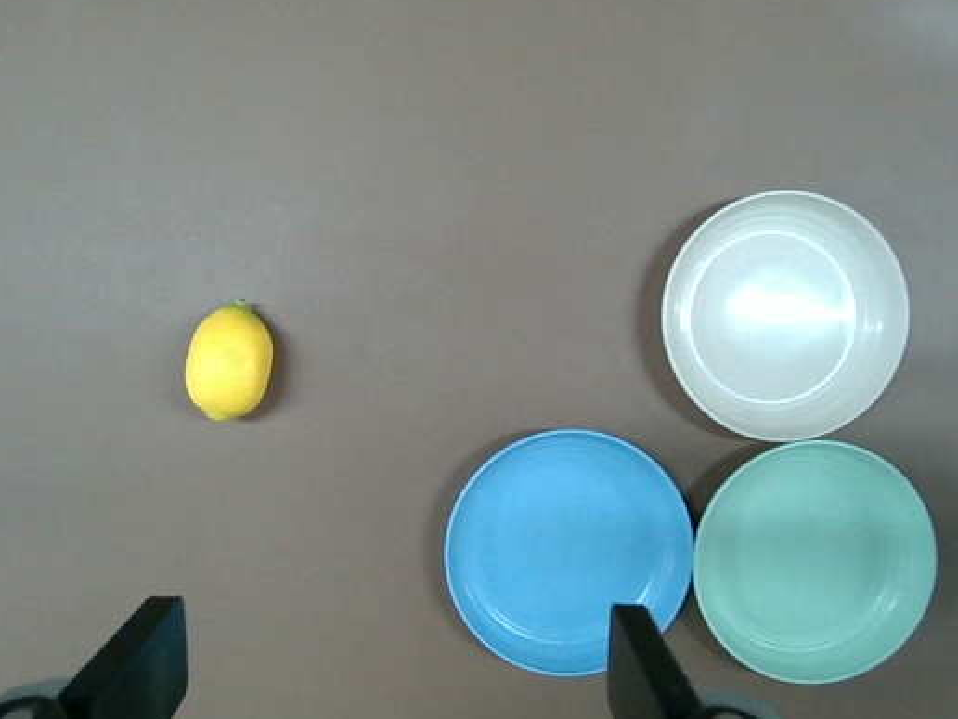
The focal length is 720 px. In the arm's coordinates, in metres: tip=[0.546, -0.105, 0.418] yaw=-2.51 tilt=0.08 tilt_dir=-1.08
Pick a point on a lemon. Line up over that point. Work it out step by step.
Lemon: at (229, 357)
Where the gripper would land: (427, 439)
Gap right in the picture ≈ -0.140 m
Gap up in the picture ≈ 0.070 m
Picture right, in the arm's axes = (cos(yaw), sin(yaw)) = (cos(-2.51), sin(-2.51)) = (-0.807, -0.590)
Picture up, in the arm's axes = (-sin(yaw), cos(yaw)) = (0.590, -0.807)
Move = gap right × picture right + gap up × picture up = -0.140 × (-0.807, -0.590) + 0.070 × (0.590, -0.807) = (0.154, 0.026) m
New position = tip + move = (0.546, -0.105) + (0.154, 0.026) = (0.700, -0.079) m
Length of the move = √(0.154² + 0.026²) = 0.156 m
Lined up already (within 0.02 m)? 0.156 ≥ 0.02, so no
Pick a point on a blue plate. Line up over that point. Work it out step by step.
Blue plate: at (569, 526)
Where the gripper would land: (427, 439)
Gap right in the picture ≈ 0.114 m
Gap up in the picture ≈ -0.074 m
Picture right, in the arm's axes = (cos(yaw), sin(yaw)) = (cos(-2.51), sin(-2.51)) = (-0.807, -0.590)
Picture up, in the arm's axes = (-sin(yaw), cos(yaw)) = (0.590, -0.807)
Move = gap right × picture right + gap up × picture up = 0.114 × (-0.807, -0.590) + (-0.074) × (0.590, -0.807) = (-0.136, -0.008) m
New position = tip + move = (0.546, -0.105) + (-0.136, -0.008) = (0.410, -0.113) m
Length of the move = √((-0.136)² + (-0.008)²) = 0.136 m
Lined up already (within 0.02 m)? 0.136 ≥ 0.02, so no
